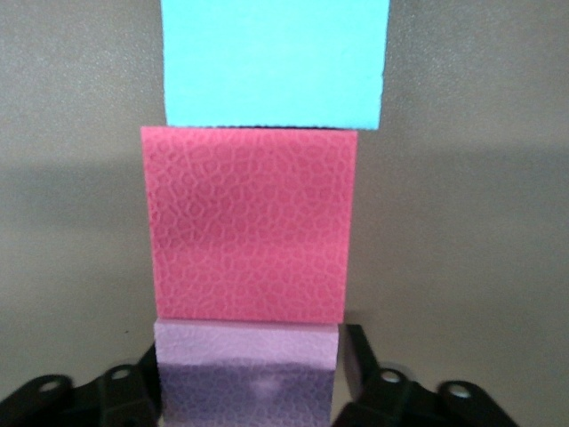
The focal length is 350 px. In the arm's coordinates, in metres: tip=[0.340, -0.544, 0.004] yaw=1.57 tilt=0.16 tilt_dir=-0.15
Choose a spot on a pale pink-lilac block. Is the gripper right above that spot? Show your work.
Pale pink-lilac block: pixel (247, 366)
Spot straight below the gripper: (267, 333)
Offset right in the image ≈ -0.001 m
Offset up in the image ≈ 0.028 m, after correcting for the viewing angle (in raw pixels, the point is below the landing spot)
Image right, in the arm's axes = (cos(yaw), sin(yaw)) = (cos(1.57), sin(1.57)) = (0.001, 1.000)
Image up, in the arm's axes = (-sin(yaw), cos(yaw)) = (-1.000, 0.001)
Move = offset right × image right + offset up × image up = -0.001 × (0.001, 1.000) + 0.028 × (-1.000, 0.001) = (-0.028, -0.001) m
Goal = tip + move = (0.340, -0.544) + (-0.028, -0.001) = (0.312, -0.545) m
Length of the move = √((-0.028)² + (-0.001)²) = 0.028 m
Lined up (within 0.02 m)? 0.028 ≥ 0.02, so no
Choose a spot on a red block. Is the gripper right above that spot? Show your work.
Red block: pixel (249, 222)
Spot straight below the gripper: (267, 333)
Offset right in the image ≈ 0.002 m
Offset up in the image ≈ 0.075 m
Image right, in the arm's axes = (cos(yaw), sin(yaw)) = (cos(1.57), sin(1.57)) = (0.001, 1.000)
Image up, in the arm's axes = (-sin(yaw), cos(yaw)) = (-1.000, 0.001)
Move = offset right × image right + offset up × image up = 0.002 × (0.001, 1.000) + 0.075 × (-1.000, 0.001) = (-0.075, 0.002) m
Goal = tip + move = (0.340, -0.544) + (-0.075, 0.002) = (0.265, -0.542) m
Length of the move = √((-0.075)² + 0.002²) = 0.075 m
Lined up (within 0.02 m)? 0.075 ≥ 0.02, so no
